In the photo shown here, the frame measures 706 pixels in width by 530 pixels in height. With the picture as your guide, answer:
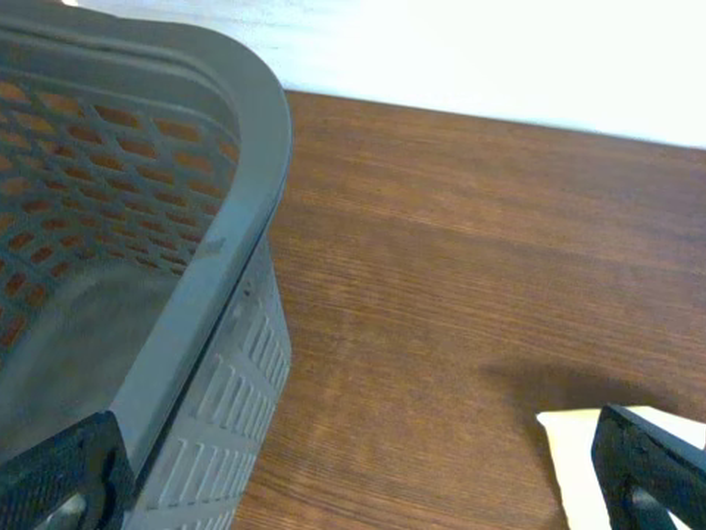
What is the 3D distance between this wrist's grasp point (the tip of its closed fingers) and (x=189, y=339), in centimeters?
6.7

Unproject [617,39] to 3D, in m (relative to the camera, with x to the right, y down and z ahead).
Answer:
(0.234, -0.200, 0.415)

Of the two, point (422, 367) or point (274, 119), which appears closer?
point (274, 119)

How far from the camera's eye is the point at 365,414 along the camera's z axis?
40.2 centimetres

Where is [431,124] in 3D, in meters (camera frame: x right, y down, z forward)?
(0.089, -0.158, 0.536)

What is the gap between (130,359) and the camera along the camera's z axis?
0.422m

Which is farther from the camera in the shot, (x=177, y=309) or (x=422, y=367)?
(x=422, y=367)

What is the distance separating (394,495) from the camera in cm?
37.2

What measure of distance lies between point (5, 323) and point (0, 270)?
0.159ft

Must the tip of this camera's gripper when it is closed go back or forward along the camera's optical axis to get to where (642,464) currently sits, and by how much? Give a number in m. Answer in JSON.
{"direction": "back", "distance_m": 0.017}

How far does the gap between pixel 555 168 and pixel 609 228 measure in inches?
3.31

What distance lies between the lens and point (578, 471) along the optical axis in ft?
1.167

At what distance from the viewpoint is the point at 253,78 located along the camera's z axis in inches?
7.34

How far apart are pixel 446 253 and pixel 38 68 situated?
1.132ft

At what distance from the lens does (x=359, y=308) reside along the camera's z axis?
44.5 centimetres

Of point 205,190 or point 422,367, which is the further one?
point 422,367

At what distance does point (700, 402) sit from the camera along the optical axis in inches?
14.99

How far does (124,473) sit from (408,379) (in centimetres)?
33.4

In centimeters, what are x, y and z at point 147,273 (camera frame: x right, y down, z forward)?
(-19.5, 0.8, 45.6)

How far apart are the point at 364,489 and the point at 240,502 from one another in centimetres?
9.9

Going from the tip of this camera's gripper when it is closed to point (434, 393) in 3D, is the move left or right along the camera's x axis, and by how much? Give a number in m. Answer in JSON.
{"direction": "right", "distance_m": 0.069}

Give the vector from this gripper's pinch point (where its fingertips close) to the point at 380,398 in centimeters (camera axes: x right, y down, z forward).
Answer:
(2.3, 7.9, 31.2)

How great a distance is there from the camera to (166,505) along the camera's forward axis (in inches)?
8.20

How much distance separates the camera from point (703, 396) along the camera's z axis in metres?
0.382

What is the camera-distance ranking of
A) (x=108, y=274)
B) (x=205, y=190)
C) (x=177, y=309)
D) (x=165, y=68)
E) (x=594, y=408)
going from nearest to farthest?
(x=177, y=309) → (x=165, y=68) → (x=205, y=190) → (x=594, y=408) → (x=108, y=274)

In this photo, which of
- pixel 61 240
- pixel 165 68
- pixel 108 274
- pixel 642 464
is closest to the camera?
pixel 642 464

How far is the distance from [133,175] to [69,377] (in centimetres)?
21.9
